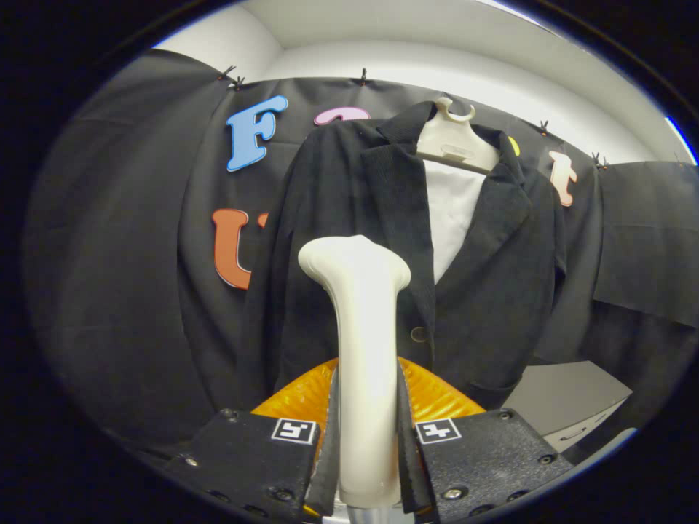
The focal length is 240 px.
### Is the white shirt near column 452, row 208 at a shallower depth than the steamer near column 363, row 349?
No.

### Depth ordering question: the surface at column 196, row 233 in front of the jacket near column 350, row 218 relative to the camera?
No.

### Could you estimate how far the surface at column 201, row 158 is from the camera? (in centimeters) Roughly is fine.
70 centimeters.

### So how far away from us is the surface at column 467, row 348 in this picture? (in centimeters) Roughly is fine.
24 centimeters.

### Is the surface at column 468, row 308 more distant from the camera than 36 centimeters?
No.

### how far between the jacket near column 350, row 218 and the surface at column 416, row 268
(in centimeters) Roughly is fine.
9 centimeters.

